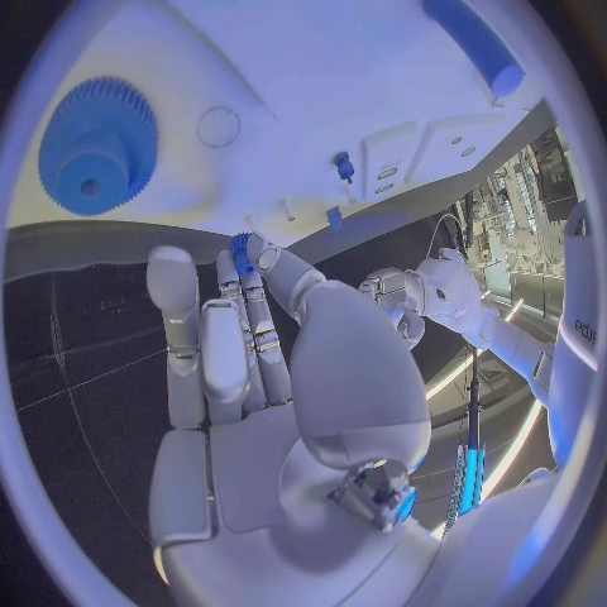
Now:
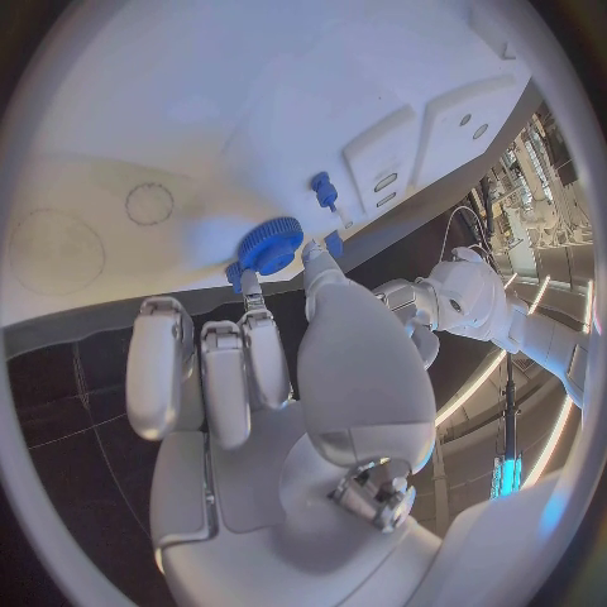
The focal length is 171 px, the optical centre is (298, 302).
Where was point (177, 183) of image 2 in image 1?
[249, 120]
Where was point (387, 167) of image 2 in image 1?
[391, 161]
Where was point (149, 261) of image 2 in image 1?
[188, 184]
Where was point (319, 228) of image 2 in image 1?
[329, 198]
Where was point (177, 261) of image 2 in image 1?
[210, 193]
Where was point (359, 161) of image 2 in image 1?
[374, 151]
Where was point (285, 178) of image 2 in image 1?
[319, 148]
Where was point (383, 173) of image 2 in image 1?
[387, 166]
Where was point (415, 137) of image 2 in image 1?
[416, 144]
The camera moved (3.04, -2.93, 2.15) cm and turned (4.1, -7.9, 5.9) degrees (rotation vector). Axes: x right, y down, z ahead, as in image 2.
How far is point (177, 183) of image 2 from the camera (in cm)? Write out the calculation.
In image 1: (249, 120)
Lens distortion: too large to triangulate
Depth by eye ~ 5.9 cm
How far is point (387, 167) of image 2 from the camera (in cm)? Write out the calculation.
In image 1: (391, 161)
Lens distortion: too large to triangulate
Depth by eye ~ 10.8 cm
